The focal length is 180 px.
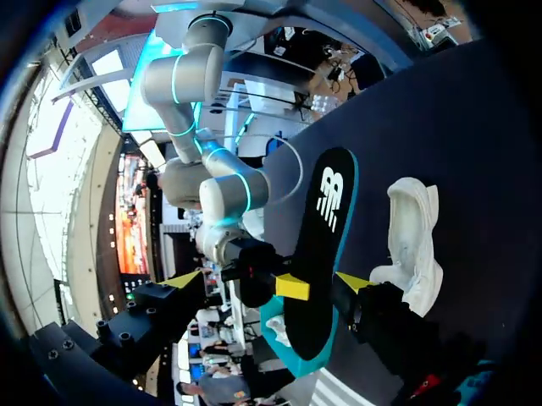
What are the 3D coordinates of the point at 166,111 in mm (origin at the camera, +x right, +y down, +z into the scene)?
(-259, -242, 349)

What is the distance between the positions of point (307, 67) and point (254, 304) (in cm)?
217.9

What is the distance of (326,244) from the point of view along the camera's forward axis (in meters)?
0.16

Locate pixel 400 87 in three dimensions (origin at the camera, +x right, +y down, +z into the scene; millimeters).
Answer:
(313, -287, 268)

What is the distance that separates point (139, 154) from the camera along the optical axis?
4782 mm

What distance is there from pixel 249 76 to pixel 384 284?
2057 mm

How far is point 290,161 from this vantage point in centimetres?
78.3

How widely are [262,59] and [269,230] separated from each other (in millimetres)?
1728

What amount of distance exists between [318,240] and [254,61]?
78.11 inches

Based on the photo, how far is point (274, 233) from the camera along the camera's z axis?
3.087 ft

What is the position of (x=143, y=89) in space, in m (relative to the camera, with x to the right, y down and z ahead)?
(-0.259, -0.243, 0.238)

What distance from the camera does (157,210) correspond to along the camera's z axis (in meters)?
5.76

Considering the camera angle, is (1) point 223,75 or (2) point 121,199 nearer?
(1) point 223,75

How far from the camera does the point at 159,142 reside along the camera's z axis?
458.1cm

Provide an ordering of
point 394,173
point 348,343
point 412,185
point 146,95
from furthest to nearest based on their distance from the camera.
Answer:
point 348,343
point 394,173
point 146,95
point 412,185

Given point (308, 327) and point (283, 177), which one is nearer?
point (308, 327)

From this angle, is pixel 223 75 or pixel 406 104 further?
pixel 223 75

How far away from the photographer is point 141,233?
515.0 centimetres

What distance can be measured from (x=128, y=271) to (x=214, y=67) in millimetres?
7310

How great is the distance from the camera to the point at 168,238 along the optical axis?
238.79 inches

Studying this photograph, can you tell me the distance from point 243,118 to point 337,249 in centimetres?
349.3

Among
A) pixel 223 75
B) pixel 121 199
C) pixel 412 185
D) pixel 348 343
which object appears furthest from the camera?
pixel 121 199

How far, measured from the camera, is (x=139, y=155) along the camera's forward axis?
4.79m
